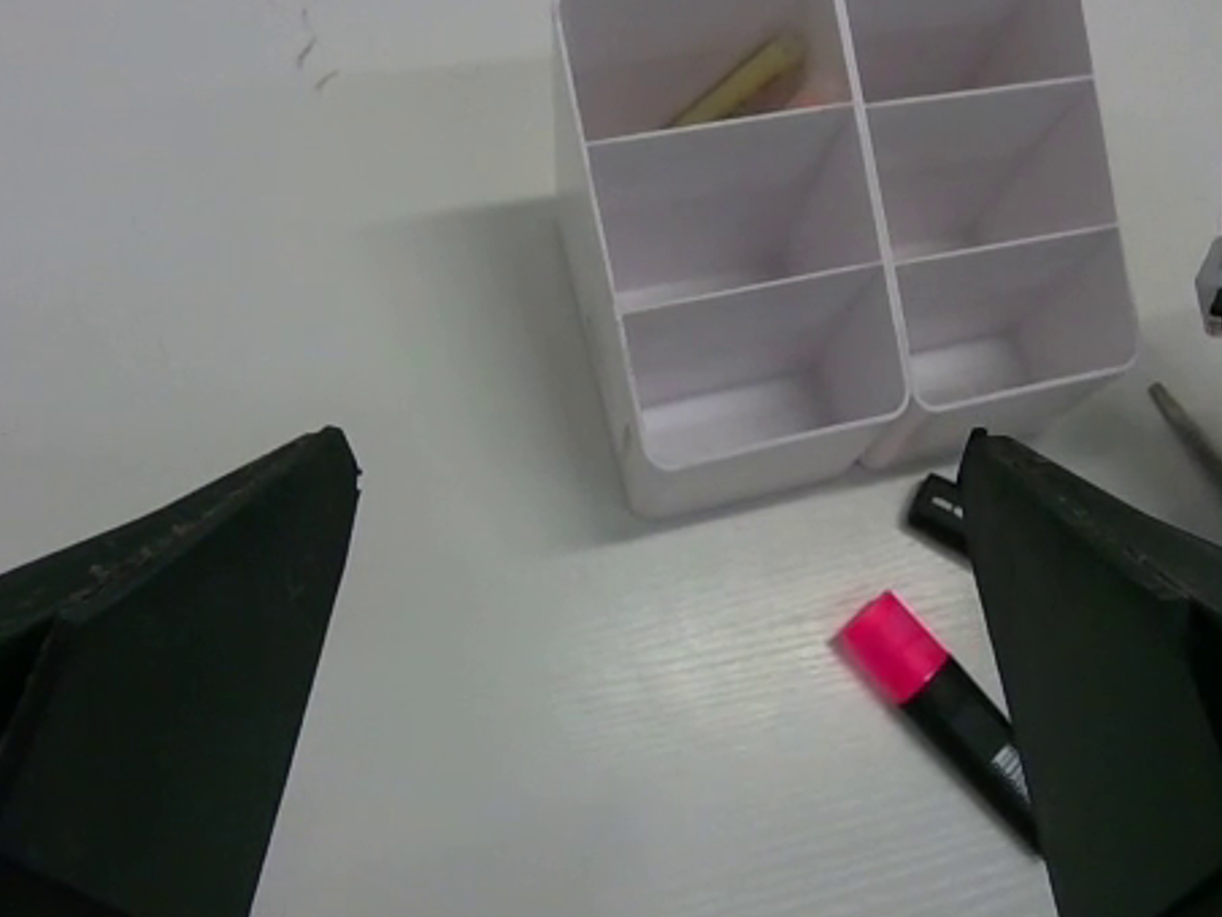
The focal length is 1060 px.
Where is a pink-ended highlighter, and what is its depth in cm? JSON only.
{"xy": [912, 669], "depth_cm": 37.4}
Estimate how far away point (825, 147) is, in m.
0.37
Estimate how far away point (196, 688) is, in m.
0.10
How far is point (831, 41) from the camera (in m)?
0.36
